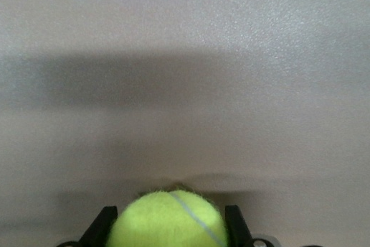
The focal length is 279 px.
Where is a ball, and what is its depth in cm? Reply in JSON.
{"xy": [168, 242], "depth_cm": 11.5}
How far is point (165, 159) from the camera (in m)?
0.16
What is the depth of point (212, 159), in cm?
15.8
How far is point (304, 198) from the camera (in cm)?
16.2
